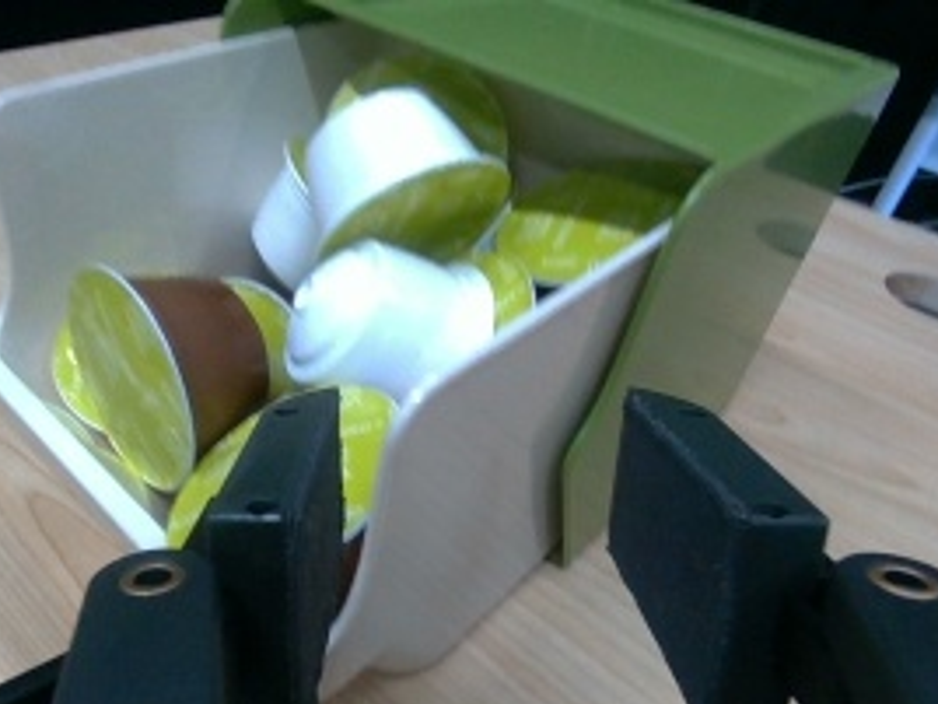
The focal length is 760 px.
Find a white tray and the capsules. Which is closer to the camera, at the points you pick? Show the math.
White tray: at (488, 436), depth ~ 14.0 cm
Capsules: at (393, 316), depth ~ 16.7 cm
Depths: 14.0 < 16.7
Answer: white tray
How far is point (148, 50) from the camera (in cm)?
53.9
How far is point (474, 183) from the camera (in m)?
0.180
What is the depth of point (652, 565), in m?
0.086
